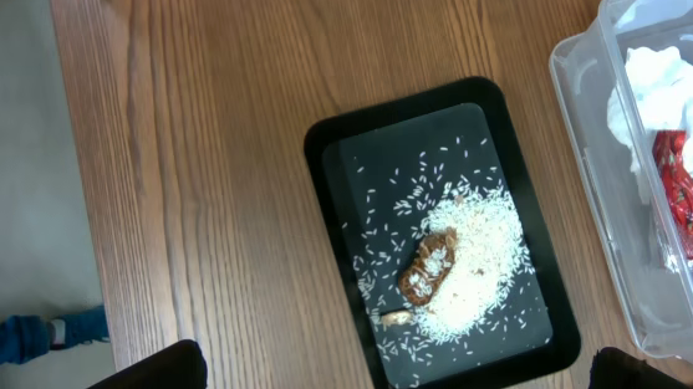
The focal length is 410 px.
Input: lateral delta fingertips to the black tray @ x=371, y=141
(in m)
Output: The sideways correction needed to align the end effector with the black tray @ x=371, y=141 is 0.028 metres to the left.
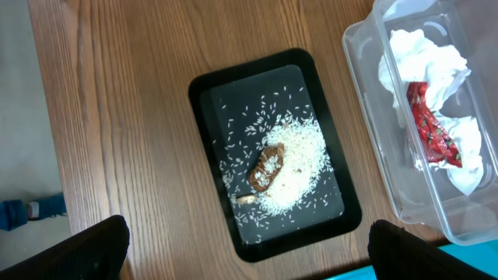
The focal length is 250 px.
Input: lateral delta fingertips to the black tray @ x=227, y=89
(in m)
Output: The sideways correction needed to align the end effector with the black tray @ x=227, y=89 is 0.035 metres to the left.
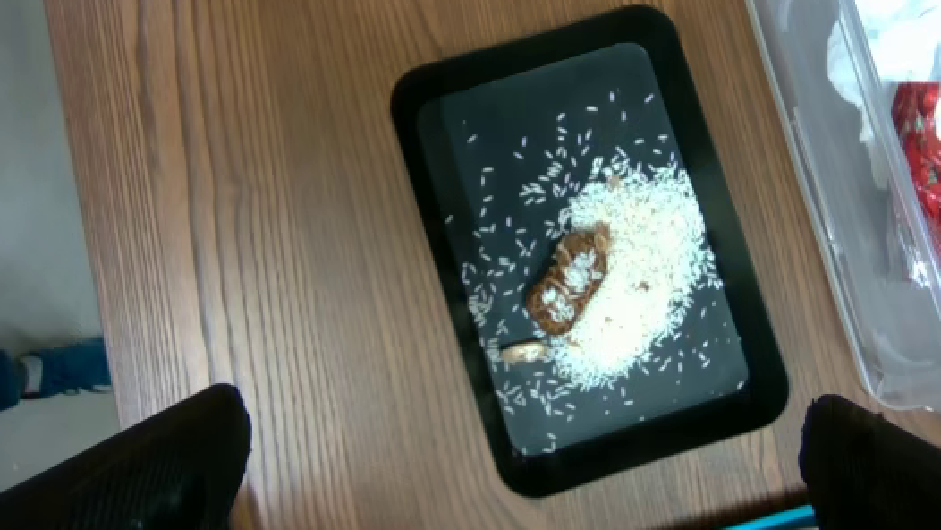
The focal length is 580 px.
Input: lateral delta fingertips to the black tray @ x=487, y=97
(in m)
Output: The sideways correction needed to align the end effector with the black tray @ x=487, y=97 is 0.028 metres to the left.
